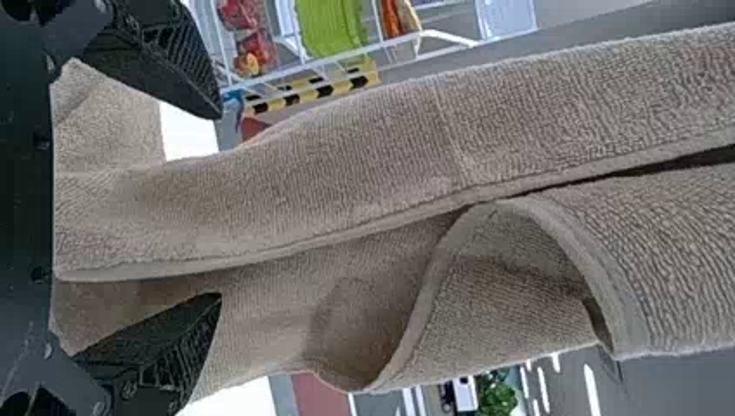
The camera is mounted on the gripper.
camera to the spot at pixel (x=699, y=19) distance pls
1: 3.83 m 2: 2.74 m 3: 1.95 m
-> 3: 1.95 m
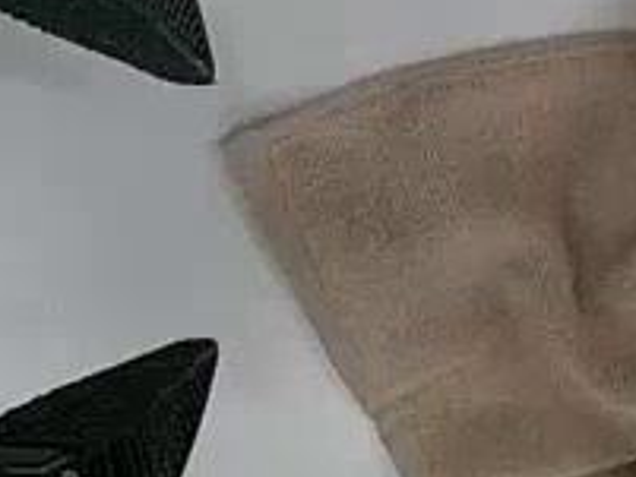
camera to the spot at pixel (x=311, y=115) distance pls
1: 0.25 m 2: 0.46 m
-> 1: 0.25 m
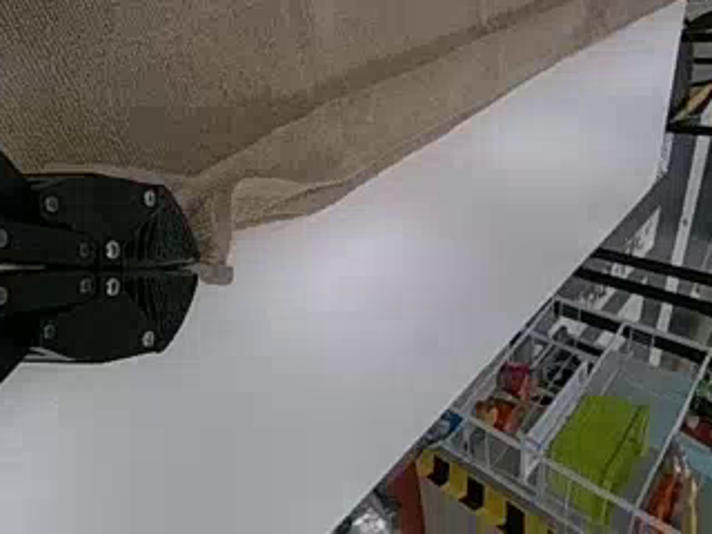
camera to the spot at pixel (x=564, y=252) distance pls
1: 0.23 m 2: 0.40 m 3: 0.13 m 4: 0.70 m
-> 4: 0.70 m
